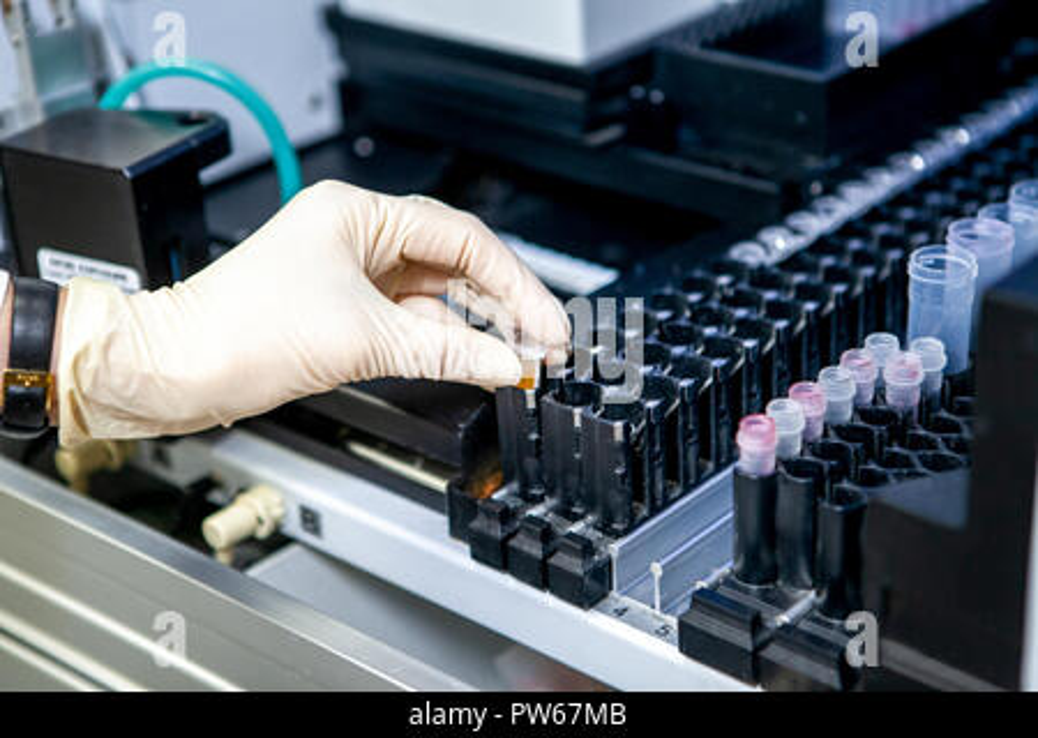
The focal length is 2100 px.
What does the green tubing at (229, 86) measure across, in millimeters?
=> Approx. 8 millimeters
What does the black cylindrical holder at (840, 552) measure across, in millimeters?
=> Approx. 14 millimeters
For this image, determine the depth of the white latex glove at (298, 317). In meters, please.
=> Approx. 0.753 meters
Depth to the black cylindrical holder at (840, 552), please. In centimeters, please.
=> Approx. 69.3 centimeters
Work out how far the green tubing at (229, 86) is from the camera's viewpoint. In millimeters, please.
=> Approx. 861 millimeters
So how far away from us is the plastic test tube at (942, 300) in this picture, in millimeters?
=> Approx. 760 millimeters
